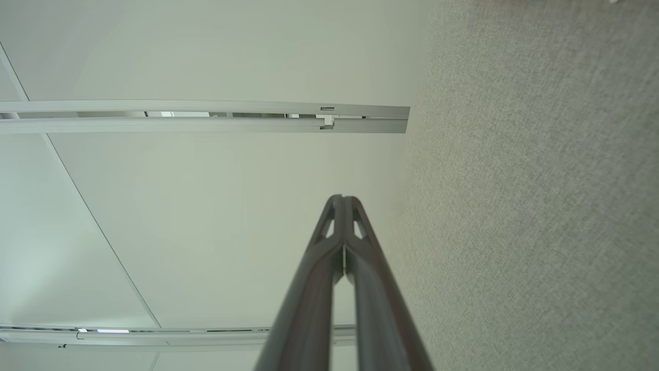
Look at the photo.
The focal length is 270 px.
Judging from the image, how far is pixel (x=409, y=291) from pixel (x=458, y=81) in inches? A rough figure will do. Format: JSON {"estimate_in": 11}
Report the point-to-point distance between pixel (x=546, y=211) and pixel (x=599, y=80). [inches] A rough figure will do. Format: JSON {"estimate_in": 3}
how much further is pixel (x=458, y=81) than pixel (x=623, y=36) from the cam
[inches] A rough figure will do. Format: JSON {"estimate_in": 5}
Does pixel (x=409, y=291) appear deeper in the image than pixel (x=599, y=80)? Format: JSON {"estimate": true}
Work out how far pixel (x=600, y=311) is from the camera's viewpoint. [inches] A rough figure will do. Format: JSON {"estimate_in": 5}
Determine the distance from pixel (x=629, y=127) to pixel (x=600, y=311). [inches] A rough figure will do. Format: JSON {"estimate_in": 3}
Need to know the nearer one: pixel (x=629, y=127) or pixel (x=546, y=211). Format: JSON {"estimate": "pixel (x=629, y=127)"}
